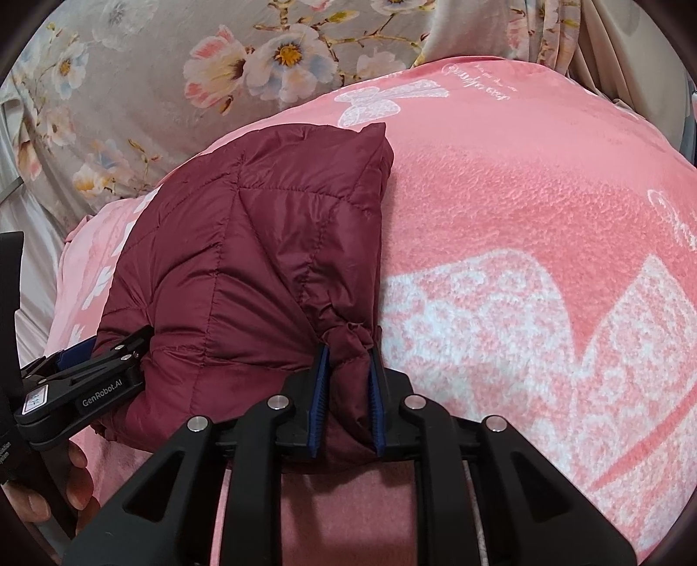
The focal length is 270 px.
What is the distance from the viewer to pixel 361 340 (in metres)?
0.111

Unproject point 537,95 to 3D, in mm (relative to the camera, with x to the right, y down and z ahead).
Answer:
(348, -345, 309)

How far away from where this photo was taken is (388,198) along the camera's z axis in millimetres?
206

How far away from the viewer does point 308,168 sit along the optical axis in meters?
0.138

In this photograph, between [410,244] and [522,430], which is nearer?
[522,430]

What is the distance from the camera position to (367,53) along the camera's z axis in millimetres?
474

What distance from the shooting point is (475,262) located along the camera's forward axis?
13.9cm

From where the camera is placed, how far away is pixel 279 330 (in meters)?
0.121

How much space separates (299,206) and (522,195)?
158 millimetres

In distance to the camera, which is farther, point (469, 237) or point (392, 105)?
point (392, 105)

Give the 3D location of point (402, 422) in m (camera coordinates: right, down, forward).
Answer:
(0.016, 0.042, 0.071)

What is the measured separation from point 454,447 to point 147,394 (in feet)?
0.510

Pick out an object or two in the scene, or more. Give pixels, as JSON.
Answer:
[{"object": "floral fabric", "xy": [131, 100]}]

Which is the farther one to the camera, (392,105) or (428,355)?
(392,105)

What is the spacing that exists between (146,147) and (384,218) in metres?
0.744

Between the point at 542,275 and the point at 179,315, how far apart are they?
7.70 inches

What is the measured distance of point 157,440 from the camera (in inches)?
3.89

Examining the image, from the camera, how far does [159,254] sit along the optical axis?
0.500 ft
